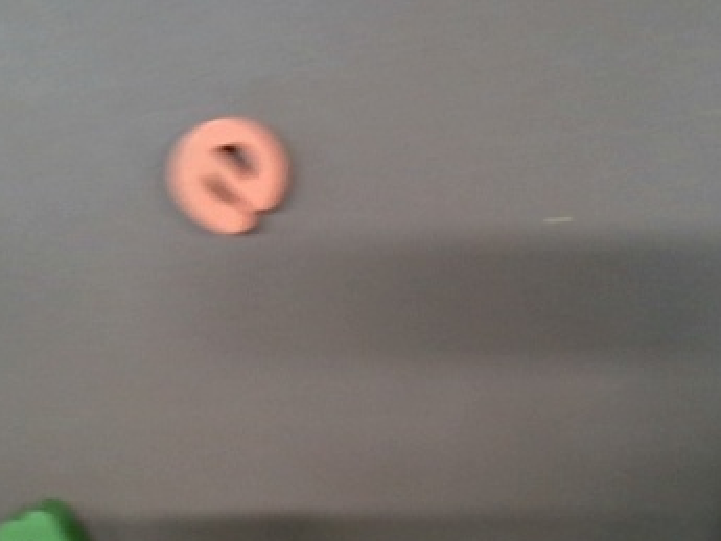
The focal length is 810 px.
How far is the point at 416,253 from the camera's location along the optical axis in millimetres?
204

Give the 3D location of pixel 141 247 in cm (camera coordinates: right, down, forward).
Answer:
(-5.5, -0.6, 20.3)

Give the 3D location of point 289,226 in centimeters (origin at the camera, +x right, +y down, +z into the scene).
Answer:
(-1.8, -1.1, 20.3)

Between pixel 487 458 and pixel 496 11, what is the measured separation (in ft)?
0.365

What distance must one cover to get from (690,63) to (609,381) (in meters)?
0.080

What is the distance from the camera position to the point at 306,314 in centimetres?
20.6

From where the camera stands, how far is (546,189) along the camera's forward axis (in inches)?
7.96

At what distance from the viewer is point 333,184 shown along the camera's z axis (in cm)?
20.1

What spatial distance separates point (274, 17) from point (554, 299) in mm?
97

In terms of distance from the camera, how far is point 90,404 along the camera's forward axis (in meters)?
0.208

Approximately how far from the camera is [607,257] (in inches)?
8.06

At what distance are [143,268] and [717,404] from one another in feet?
0.498

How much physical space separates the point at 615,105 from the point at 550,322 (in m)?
0.055

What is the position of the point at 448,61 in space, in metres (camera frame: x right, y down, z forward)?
(0.021, -0.049, 0.198)

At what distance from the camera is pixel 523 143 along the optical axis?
0.658 ft

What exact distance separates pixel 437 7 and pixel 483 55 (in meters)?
0.016

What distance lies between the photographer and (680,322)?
0.207 metres

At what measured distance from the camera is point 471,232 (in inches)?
8.01
